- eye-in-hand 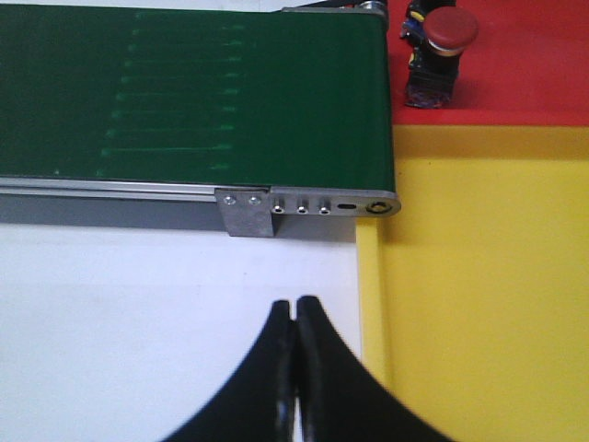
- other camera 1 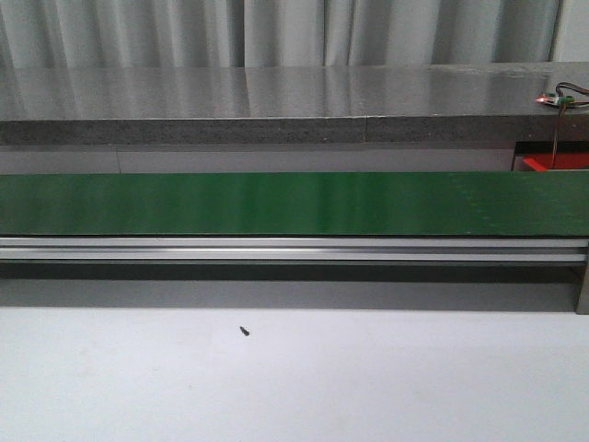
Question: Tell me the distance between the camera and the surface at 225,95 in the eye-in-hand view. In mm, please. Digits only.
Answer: 312

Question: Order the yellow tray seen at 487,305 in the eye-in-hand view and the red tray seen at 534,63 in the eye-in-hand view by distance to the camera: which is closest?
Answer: yellow tray

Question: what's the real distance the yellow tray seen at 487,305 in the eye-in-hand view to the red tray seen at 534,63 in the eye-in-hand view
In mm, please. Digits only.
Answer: 236

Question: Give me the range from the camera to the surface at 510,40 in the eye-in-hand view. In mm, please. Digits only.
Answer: 424

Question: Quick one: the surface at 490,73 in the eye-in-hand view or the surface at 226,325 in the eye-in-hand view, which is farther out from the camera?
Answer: surface at 490,73 in the eye-in-hand view

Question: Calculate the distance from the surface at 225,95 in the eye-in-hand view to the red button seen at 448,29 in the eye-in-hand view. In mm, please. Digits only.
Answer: 165

